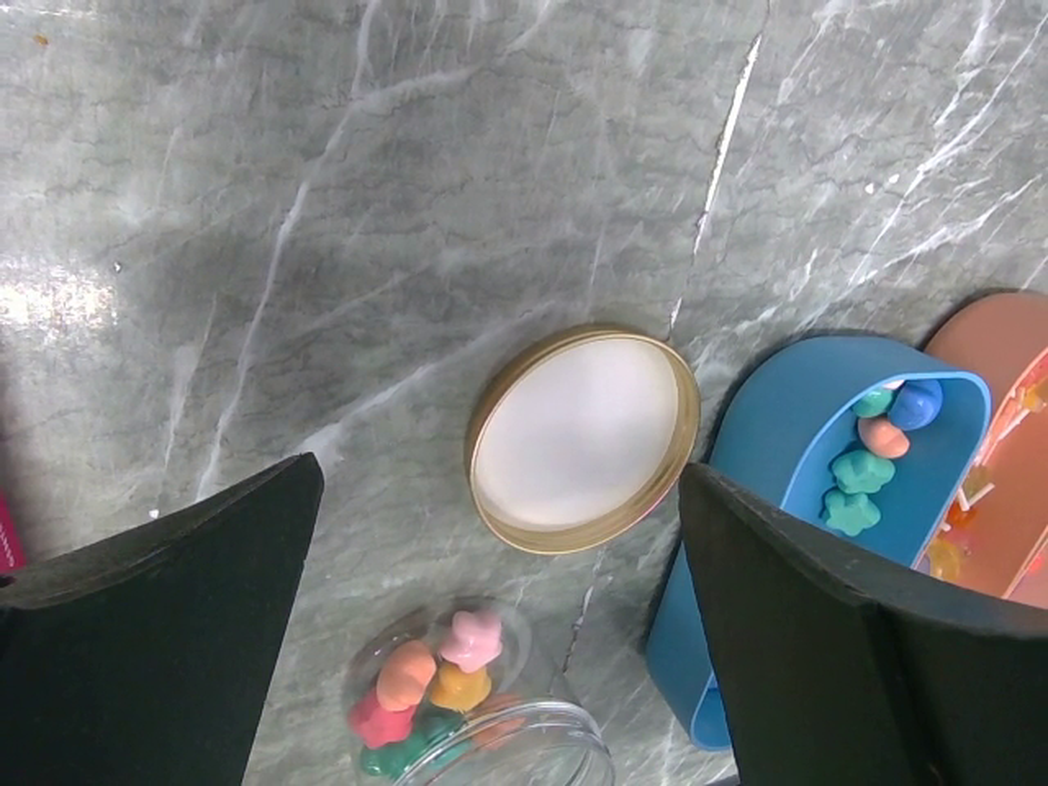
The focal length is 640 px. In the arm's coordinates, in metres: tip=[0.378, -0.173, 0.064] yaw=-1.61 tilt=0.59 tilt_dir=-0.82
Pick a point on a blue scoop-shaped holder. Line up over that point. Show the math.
Blue scoop-shaped holder: pixel (788, 424)
Spot straight below the gripper: (429, 384)
Error right in the picture ≈ 0.113 m
Error up in the picture ≈ -0.023 m
Picture right, in the arm's axes = (cos(yaw), sin(yaw)) = (cos(-1.61), sin(-1.61)) = (-0.039, -0.999)
Picture up, in the arm's axes = (-sin(yaw), cos(yaw)) = (0.999, -0.039)
Move = error right × picture right + error up × picture up = 0.113 × (-0.039, -0.999) + (-0.023) × (0.999, -0.039) = (-0.027, -0.112) m
New position = tip + move = (0.378, -0.173) + (-0.027, -0.112) = (0.351, -0.285) m
Length of the move = √((-0.027)² + (-0.112)²) = 0.115 m
Already lined up (within 0.02 m)? 0.115 ≥ 0.02, so no
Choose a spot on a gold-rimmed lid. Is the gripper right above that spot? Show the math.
Gold-rimmed lid: pixel (583, 429)
Spot straight below the gripper: (429, 384)
Error right in the picture ≈ 0.053 m
Error up in the picture ≈ -0.027 m
Picture right, in the arm's axes = (cos(yaw), sin(yaw)) = (cos(-1.61), sin(-1.61)) = (-0.039, -0.999)
Picture up, in the arm's axes = (-sin(yaw), cos(yaw)) = (0.999, -0.039)
Move = error right × picture right + error up × picture up = 0.053 × (-0.039, -0.999) + (-0.027) × (0.999, -0.039) = (-0.029, -0.052) m
New position = tip + move = (0.378, -0.173) + (-0.029, -0.052) = (0.349, -0.225) m
Length of the move = √((-0.029)² + (-0.052)²) = 0.060 m
Lined up (within 0.02 m)? 0.060 ≥ 0.02, so no
